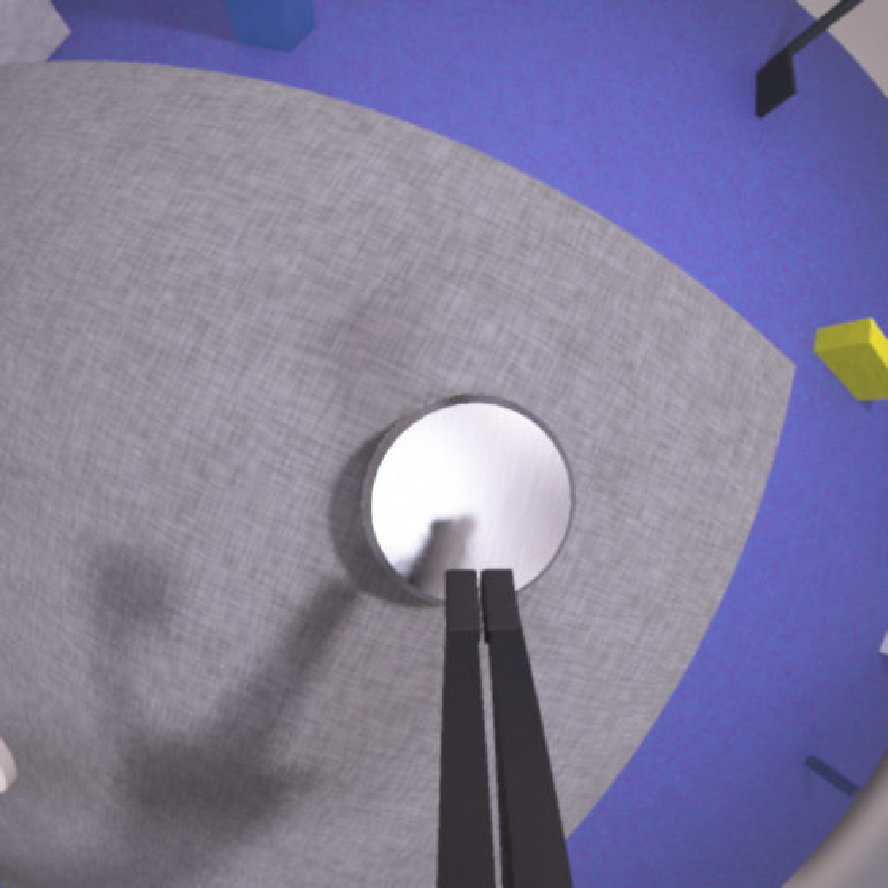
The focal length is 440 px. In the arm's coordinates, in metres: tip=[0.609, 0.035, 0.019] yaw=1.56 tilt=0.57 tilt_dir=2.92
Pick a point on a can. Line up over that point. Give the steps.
Can: at (468, 493)
Spot straight below the gripper: (452, 539)
Error right in the picture ≈ 0.006 m
Error up in the picture ≈ 0.017 m
Picture right, in the arm's axes = (cos(yaw), sin(yaw)) = (cos(1.56), sin(1.56)) = (0.011, 1.000)
Picture up, in the arm's axes = (-sin(yaw), cos(yaw)) = (-1.000, 0.011)
Move = error right × picture right + error up × picture up = 0.006 × (0.011, 1.000) + 0.017 × (-1.000, 0.011) = (-0.017, 0.006) m
Target = tip + move = (0.609, 0.035) + (-0.017, 0.006) = (0.592, 0.041) m
Distance to move = √((-0.017)² + 0.006²) = 0.018 m
Lined up before the move (within 0.02 m)? 0.018 < 0.02, so yes
